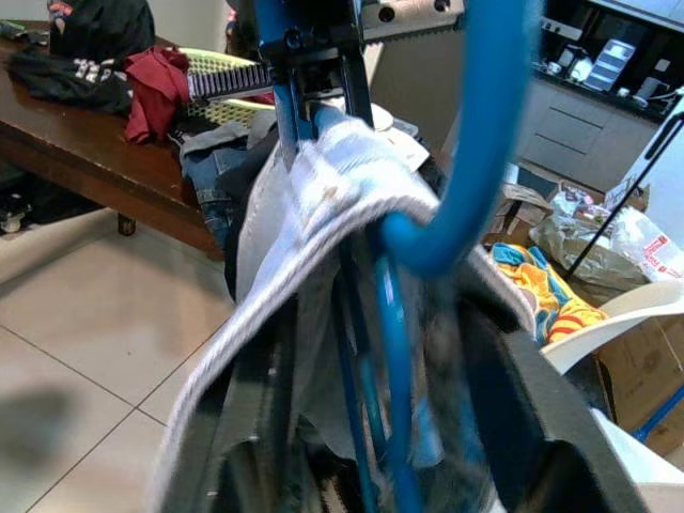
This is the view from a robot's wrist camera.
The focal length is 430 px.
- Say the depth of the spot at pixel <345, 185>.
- 3.0 in.
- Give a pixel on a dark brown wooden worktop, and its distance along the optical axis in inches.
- <97, 160>, 22.1 in
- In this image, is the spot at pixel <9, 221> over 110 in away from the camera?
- No.
